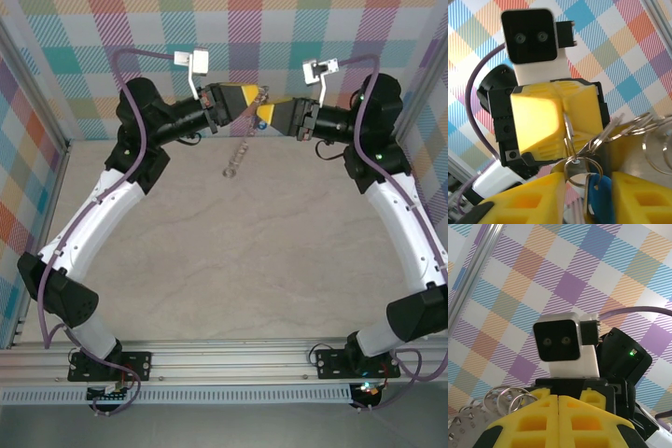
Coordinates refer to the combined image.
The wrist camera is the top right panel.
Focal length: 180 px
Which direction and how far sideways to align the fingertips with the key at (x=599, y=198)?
Measured left/right from the fingertips, the key at (x=599, y=198) sits 6 mm right.
